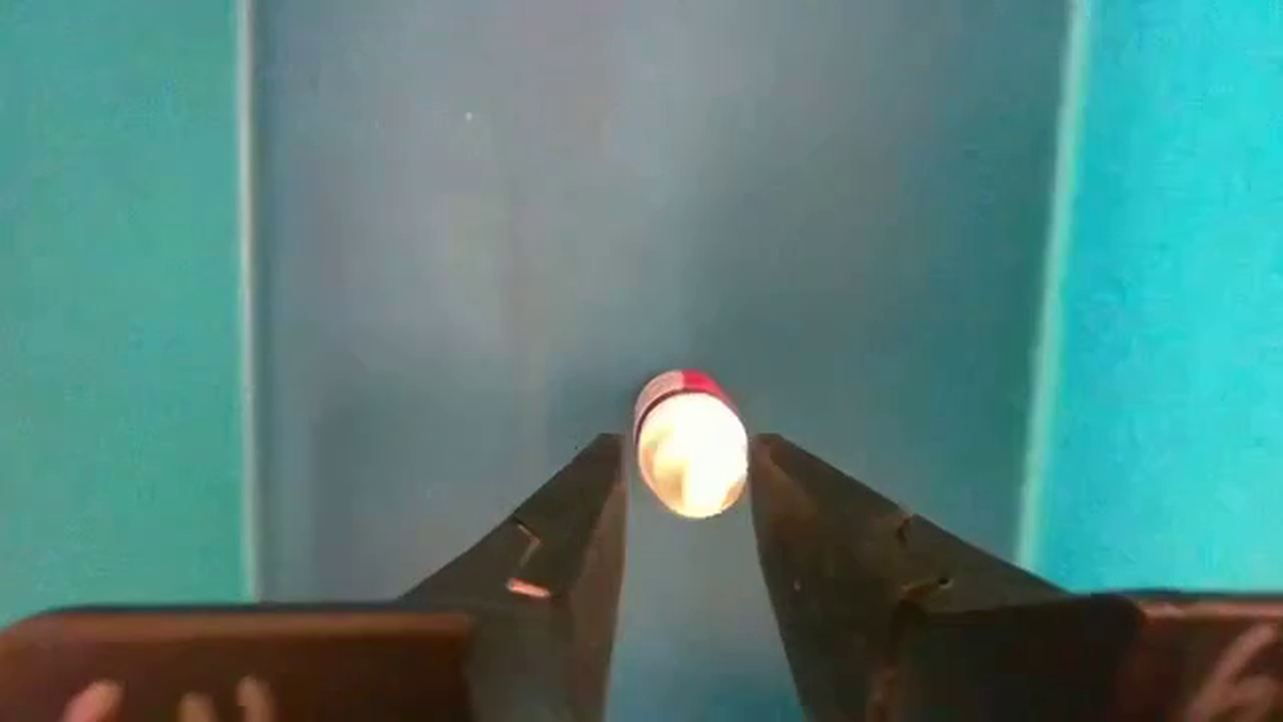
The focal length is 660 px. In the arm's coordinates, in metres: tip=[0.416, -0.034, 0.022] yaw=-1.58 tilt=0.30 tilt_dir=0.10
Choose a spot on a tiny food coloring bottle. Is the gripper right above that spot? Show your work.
Tiny food coloring bottle: pixel (690, 446)
Spot straight below the gripper: (701, 471)
Gap right in the image ≈ -0.002 m
Gap up in the image ≈ 0.007 m
Image right, in the arm's axes = (cos(yaw), sin(yaw)) = (cos(-1.58), sin(-1.58)) = (-0.009, -1.000)
Image up, in the arm's axes = (-sin(yaw), cos(yaw)) = (1.000, -0.009)
Move = gap right × image right + gap up × image up = -0.002 × (-0.009, -1.000) + 0.007 × (1.000, -0.009) = (0.007, 0.002) m
Goal = tip + move = (0.416, -0.034) + (0.007, 0.002) = (0.423, -0.032) m
Length of the move = √(0.007² + 0.002²) = 0.007 m
Lined up (within 0.02 m)? 0.007 < 0.02, so yes
